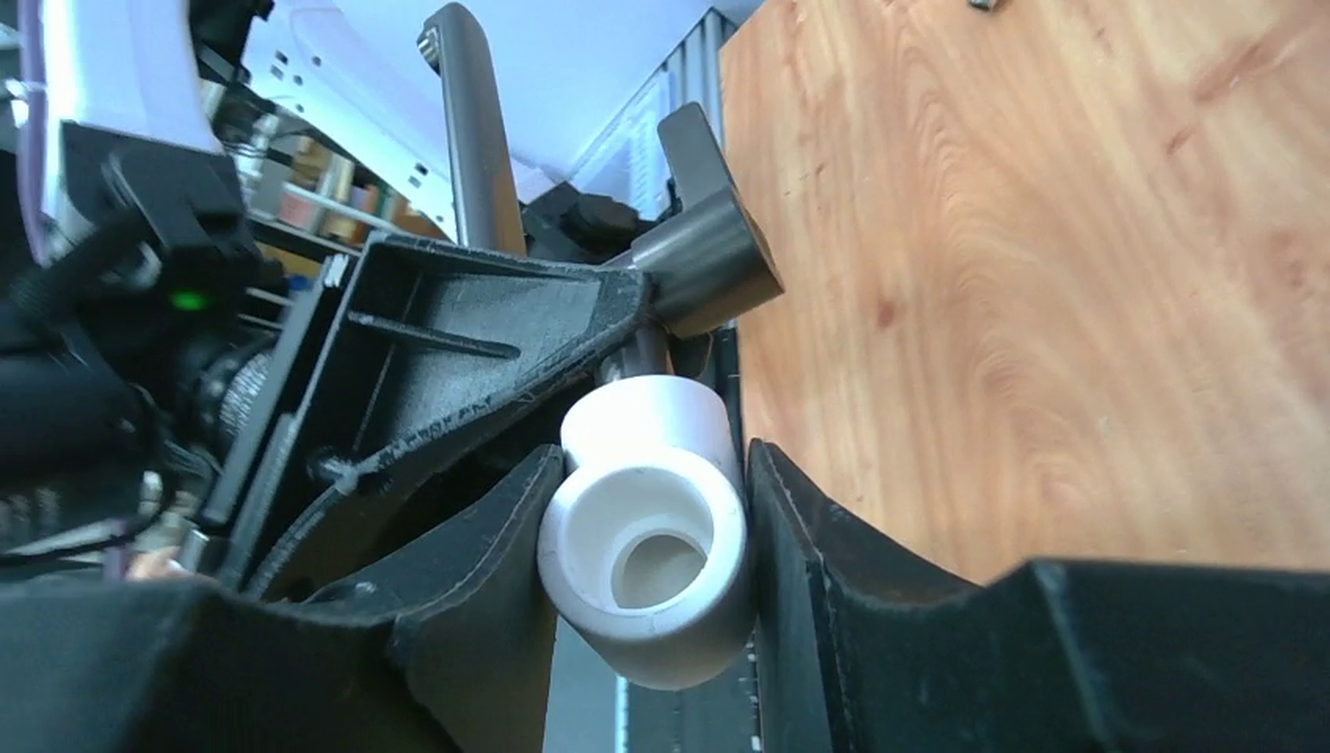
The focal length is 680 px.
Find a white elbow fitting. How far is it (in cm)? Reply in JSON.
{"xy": [643, 526], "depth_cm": 12.3}
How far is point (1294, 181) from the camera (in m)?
0.232
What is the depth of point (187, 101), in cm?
29.9
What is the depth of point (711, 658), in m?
0.116
